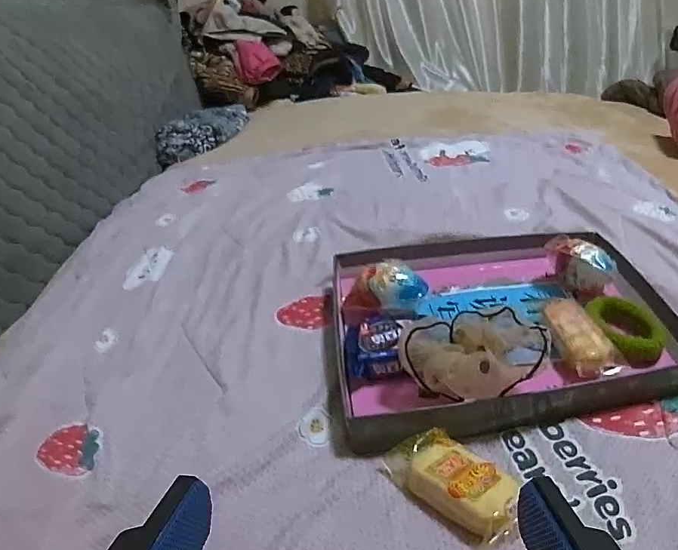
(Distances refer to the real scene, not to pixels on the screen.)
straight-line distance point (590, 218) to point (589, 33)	258.1 cm
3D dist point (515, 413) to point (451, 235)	26.8 cm
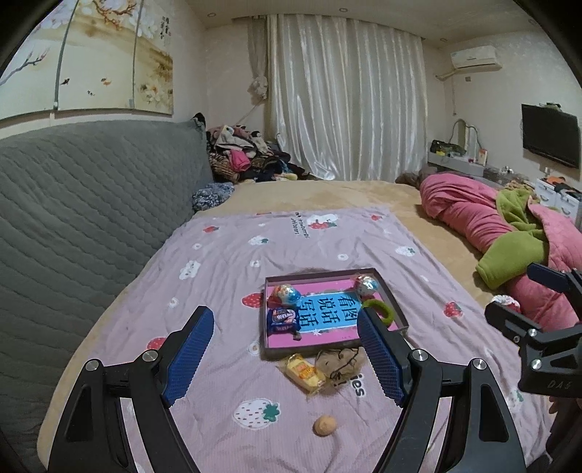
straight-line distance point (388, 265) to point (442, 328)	27.8 cm
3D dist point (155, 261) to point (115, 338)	36.4 cm
